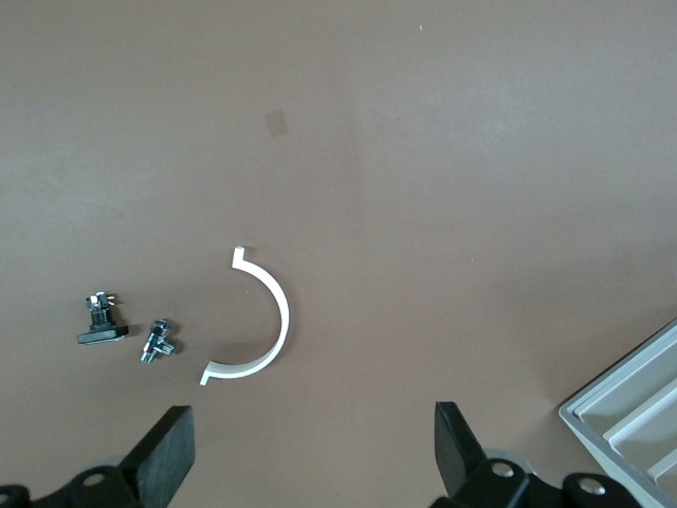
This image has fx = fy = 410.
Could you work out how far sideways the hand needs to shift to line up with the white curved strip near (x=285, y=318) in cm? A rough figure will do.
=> left 7 cm
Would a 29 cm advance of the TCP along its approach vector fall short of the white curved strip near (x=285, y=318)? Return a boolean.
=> true
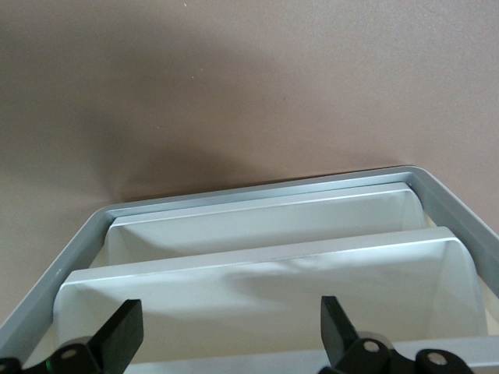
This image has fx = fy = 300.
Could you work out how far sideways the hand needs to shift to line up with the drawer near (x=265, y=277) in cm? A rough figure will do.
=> right 2 cm
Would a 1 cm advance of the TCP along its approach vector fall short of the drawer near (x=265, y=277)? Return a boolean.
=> true
